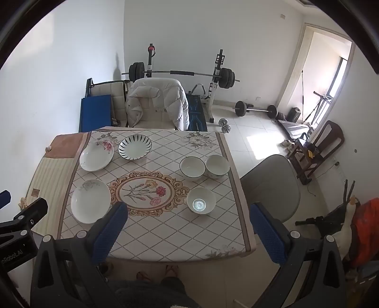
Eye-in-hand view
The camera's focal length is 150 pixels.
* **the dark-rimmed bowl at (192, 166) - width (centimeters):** 12
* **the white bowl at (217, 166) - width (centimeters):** 12
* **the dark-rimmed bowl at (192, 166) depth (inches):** 27
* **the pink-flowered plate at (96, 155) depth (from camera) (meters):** 0.69
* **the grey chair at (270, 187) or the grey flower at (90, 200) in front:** grey flower
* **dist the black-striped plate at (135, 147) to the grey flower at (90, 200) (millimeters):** 369
